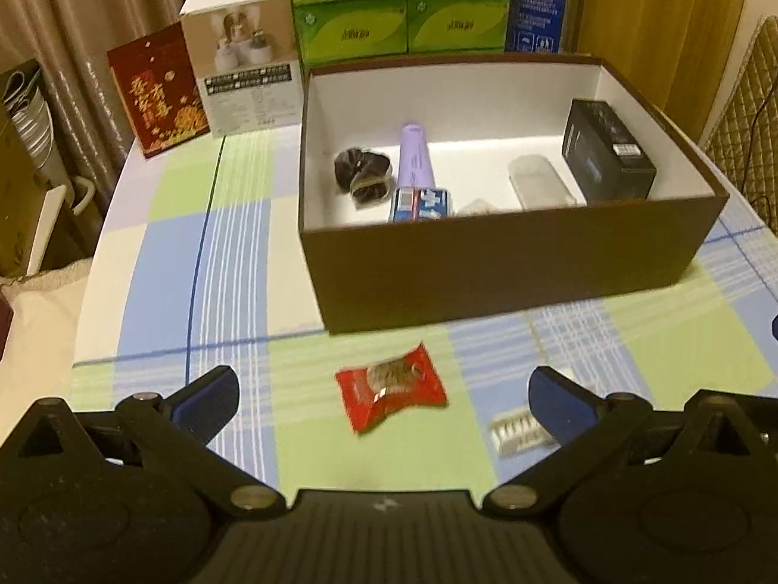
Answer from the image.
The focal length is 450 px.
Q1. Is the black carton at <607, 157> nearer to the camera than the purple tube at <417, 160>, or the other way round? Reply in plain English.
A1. The black carton is the nearer one.

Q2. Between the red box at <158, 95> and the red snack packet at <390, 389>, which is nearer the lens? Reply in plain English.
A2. the red snack packet

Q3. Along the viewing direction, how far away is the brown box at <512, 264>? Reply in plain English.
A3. The camera is 12.1 inches from the brown box at <512, 264>.

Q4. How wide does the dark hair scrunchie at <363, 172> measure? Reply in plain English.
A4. My estimate is 2.3 inches.

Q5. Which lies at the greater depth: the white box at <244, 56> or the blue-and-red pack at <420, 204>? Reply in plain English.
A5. It would be the white box.

